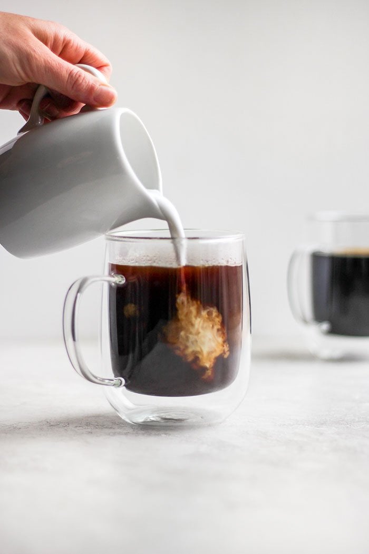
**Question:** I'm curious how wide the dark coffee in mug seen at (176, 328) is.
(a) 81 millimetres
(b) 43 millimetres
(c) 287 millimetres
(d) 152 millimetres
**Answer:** (a) 81 millimetres

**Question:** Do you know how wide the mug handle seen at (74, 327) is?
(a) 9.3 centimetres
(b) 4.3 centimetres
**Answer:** (b) 4.3 centimetres

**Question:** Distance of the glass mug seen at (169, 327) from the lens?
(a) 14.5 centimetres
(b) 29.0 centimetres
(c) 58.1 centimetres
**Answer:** (c) 58.1 centimetres

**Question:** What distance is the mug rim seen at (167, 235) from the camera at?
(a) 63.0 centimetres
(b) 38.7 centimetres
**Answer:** (a) 63.0 centimetres

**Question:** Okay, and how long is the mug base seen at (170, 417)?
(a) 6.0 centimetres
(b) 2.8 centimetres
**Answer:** (a) 6.0 centimetres

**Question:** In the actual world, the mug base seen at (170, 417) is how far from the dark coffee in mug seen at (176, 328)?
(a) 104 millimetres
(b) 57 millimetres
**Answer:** (b) 57 millimetres

